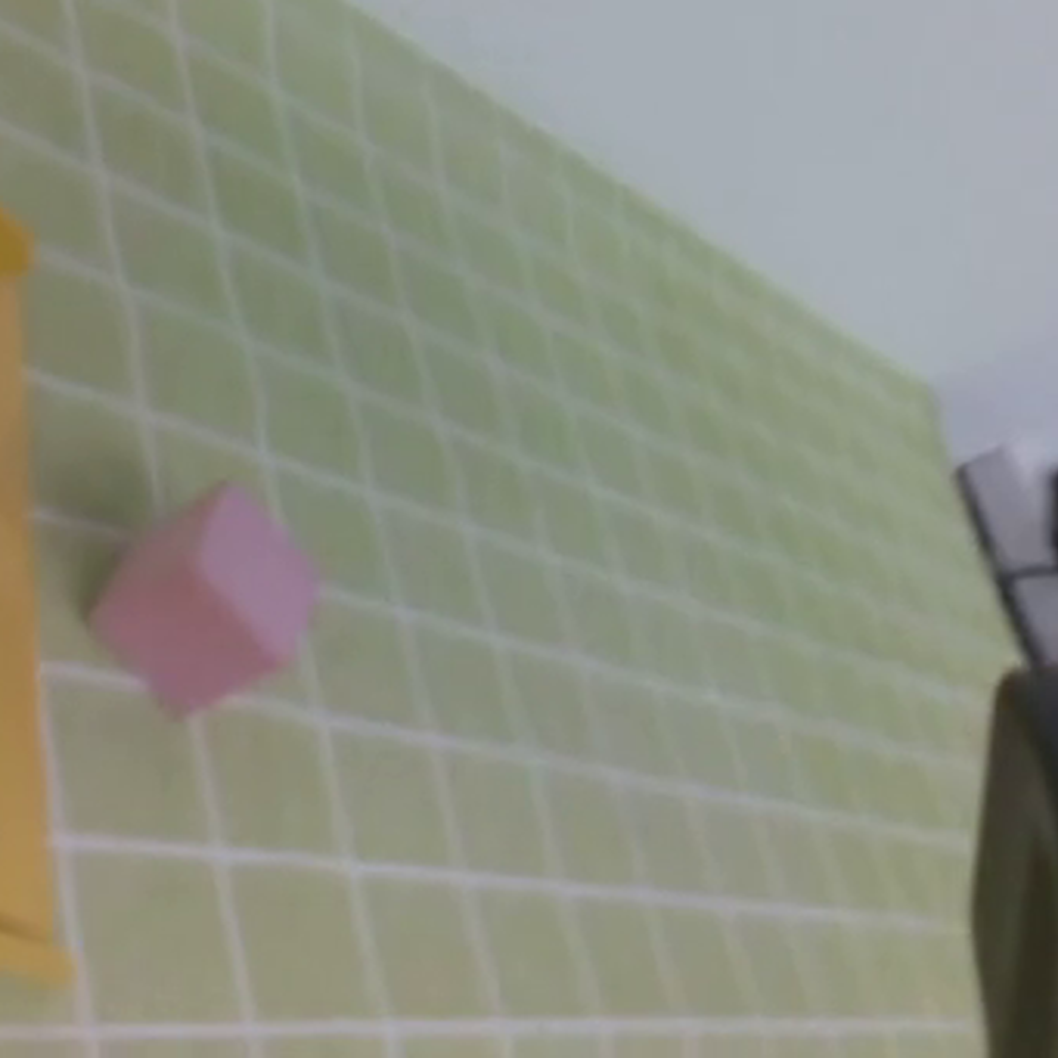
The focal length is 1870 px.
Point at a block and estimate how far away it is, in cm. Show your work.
Position in the image: (203, 594)
Opposite edges: (124, 663), (294, 544)
Size in pixels = sqrt((294 - 124)^2 + (663 - 544)^2) = 208 px
Actual size ≈ 4.9 cm
Distance = focal length * actual size / size in pixels = 1870 * 4.9 / 208 = 44.1 cm
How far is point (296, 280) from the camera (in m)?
0.589
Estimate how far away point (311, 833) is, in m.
0.464
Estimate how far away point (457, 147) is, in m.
0.741
